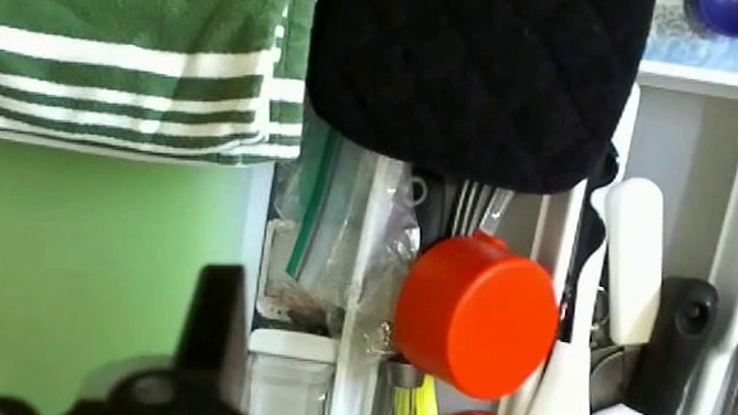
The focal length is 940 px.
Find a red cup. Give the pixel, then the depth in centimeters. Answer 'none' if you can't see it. (474, 318), 52 centimeters
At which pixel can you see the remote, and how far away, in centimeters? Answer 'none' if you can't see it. none
